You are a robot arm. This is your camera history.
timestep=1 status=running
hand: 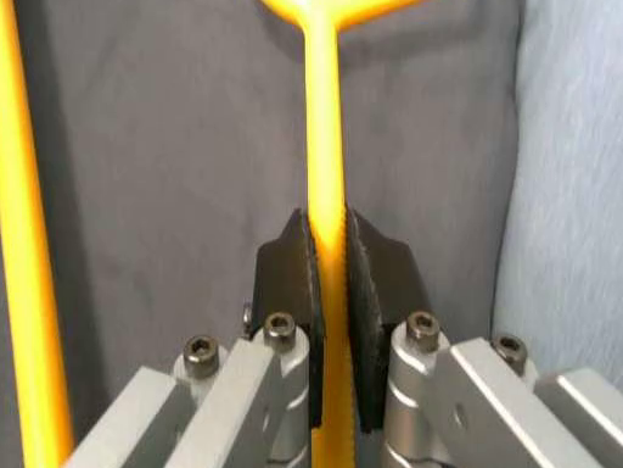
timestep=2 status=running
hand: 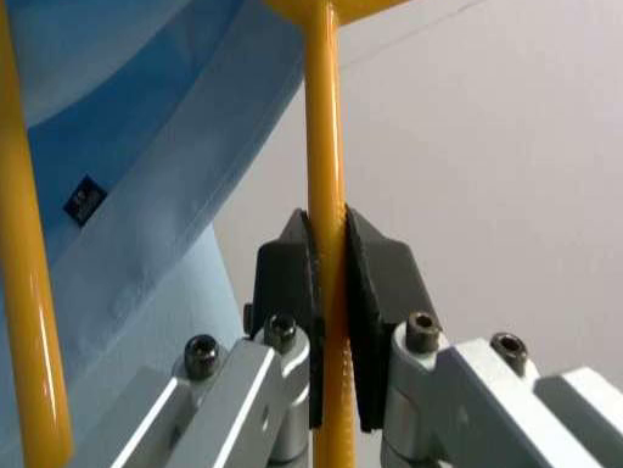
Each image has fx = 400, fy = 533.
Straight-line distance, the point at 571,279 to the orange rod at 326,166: 65 cm.
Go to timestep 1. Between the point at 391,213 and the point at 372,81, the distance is 5 cm.
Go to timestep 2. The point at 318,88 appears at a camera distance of 13 cm.
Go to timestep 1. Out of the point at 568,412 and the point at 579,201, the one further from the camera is the point at 579,201.
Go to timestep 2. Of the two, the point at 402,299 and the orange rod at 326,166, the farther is the orange rod at 326,166.
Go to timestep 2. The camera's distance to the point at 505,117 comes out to 67 cm.
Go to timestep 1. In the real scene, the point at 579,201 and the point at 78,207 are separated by 18 cm, point to point.
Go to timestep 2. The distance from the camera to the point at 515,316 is 61 cm.
